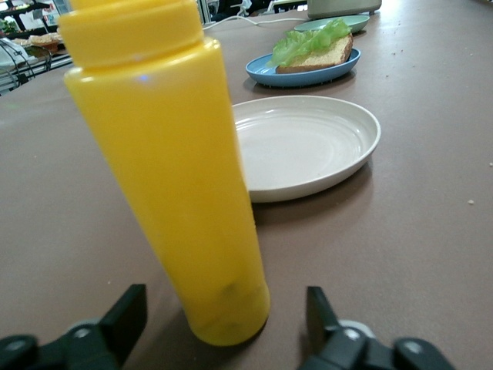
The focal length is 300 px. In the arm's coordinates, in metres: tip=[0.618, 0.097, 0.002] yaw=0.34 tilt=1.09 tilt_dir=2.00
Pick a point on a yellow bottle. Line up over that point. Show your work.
Yellow bottle: pixel (173, 165)
Where the gripper would land: (231, 303)
Gap right in the picture ≈ 0.004 m
Gap up in the picture ≈ -0.023 m (measured in the arm's xy plane; from this camera angle, the point appears above the landing spot)
Picture right, in the arm's axes = (cos(yaw), sin(yaw)) = (cos(0.34), sin(0.34)) = (0.943, 0.333)
Picture up, in the arm's axes = (-sin(yaw), cos(yaw)) = (-0.333, 0.943)
Move = gap right · picture right + gap up · picture up = 0.004 · (0.943, 0.333) + (-0.023) · (-0.333, 0.943) = (0.011, -0.020) m
Goal = tip + move = (0.618, 0.097) + (0.011, -0.020) = (0.629, 0.077) m
Distance to move = √(0.011² + (-0.020)²) = 0.023 m
Lined up to begin with (within 0.02 m)? 0.023 ≥ 0.02, so no
